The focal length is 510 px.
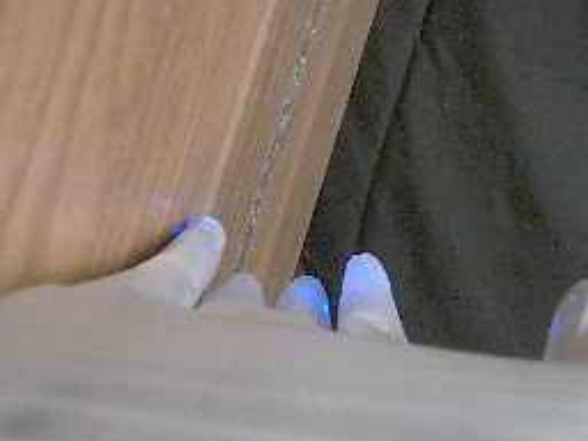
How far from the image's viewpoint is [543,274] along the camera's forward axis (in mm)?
525

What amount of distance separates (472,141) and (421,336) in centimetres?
20.4

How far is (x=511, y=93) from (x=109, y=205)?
501mm

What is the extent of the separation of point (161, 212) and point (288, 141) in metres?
0.161

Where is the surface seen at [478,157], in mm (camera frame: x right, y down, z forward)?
(203, -63, 540)

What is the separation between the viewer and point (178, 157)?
180mm

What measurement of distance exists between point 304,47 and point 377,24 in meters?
0.292

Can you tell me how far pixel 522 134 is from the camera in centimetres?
53.4

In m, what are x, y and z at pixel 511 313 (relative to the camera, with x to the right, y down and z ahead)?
(0.236, 0.093, 0.528)

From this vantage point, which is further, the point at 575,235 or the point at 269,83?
the point at 575,235

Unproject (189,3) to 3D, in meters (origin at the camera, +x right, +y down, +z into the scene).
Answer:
(-0.030, -0.059, 0.155)

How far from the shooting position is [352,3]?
408mm

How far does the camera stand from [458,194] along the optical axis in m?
0.541

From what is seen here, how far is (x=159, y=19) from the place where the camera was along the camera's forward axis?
14.1 centimetres

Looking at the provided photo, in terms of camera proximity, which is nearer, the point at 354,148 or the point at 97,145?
the point at 97,145

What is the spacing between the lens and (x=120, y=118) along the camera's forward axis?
0.453 feet

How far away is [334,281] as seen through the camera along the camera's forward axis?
0.557m

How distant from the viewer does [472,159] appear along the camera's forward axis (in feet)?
1.774

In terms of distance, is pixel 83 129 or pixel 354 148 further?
pixel 354 148

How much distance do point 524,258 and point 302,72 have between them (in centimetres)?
34.7

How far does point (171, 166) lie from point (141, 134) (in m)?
0.025

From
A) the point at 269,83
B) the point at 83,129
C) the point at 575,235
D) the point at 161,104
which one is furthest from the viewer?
the point at 575,235

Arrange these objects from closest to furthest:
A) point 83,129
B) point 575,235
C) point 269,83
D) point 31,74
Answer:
point 31,74, point 83,129, point 269,83, point 575,235
